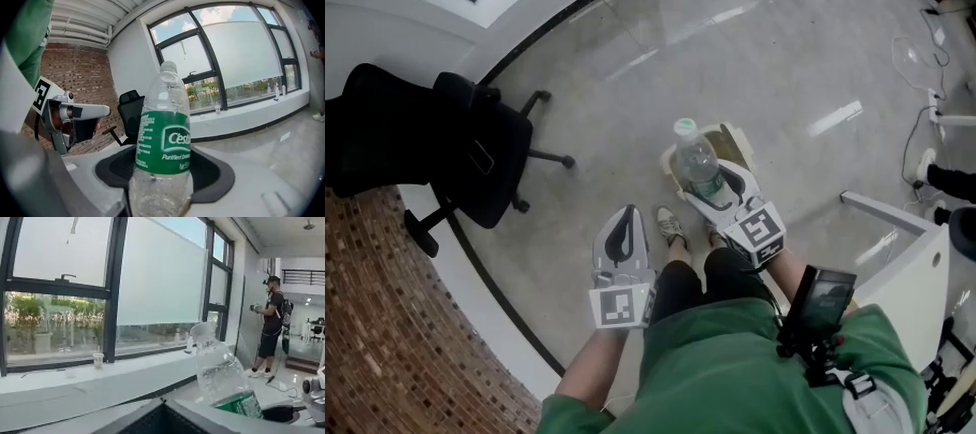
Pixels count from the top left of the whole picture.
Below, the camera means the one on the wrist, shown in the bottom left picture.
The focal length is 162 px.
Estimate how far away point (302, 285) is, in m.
4.826
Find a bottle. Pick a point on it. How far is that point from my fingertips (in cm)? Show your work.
Where the fingertips would meet: at (169, 396), depth ~ 11.0 cm
Bottle: at (222, 373), depth ~ 18.5 cm
Ahead = object depth - fingertip depth = 18.5 - 11.0 = 7.5 cm
Right of the fingertips ~ 6.9 cm
Down from the fingertips ~ 0.9 cm
Straight-line distance = sqrt(ahead**2 + right**2 + down**2) = sqrt(7.5**2 + 6.9**2 + 0.9**2) = 10.2 cm
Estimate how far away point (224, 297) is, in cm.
315.4
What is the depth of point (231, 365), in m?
0.186
